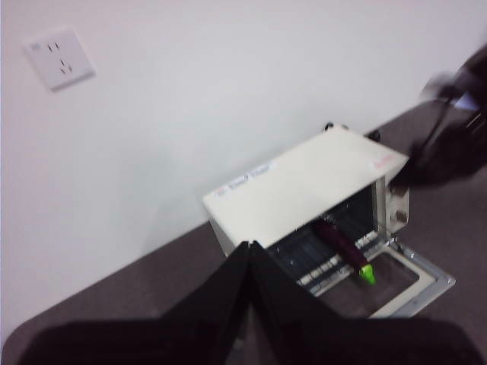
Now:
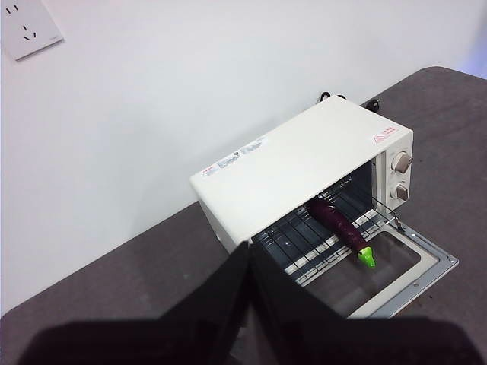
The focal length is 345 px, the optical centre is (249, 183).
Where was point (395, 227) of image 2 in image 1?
[395, 249]
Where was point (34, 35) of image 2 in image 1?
[70, 69]
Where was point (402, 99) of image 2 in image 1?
[402, 130]
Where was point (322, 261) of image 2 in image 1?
[325, 278]
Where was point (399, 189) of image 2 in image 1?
[398, 213]
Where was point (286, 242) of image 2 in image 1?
[292, 261]
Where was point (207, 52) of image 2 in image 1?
[221, 85]
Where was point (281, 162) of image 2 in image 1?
[288, 184]
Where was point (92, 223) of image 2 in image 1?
[107, 240]
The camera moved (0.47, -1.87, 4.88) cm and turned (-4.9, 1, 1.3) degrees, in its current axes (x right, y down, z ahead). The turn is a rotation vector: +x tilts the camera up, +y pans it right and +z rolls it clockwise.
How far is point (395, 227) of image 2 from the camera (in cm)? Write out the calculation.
In image 1: (395, 249)
Lens distortion: small
With the camera's turn undone = (395, 249) rotated by (4.9, -1, -1.3) degrees = (387, 215)
Shift in y = 215 - 227 = -12 px
Pixels from centre = 215 - 183 = 32 px
Depth = (focal length * move down - pixels from centre * move ahead) / shift = (345 * (-1.87) - 32 * 4.88) / (-12) = (-645.15 - 156.16) / (-12) = -801.31 / (-12) = 66.8 cm
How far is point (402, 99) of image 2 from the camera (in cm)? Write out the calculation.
In image 1: (402, 130)
Lens distortion: small
With the camera's turn undone = (402, 130) rotated by (4.9, -1, -1.3) degrees = (396, 96)
Shift in x = 396 - 402 = -6 px, too small to triangulate
Depth by eye: about 101.3 cm
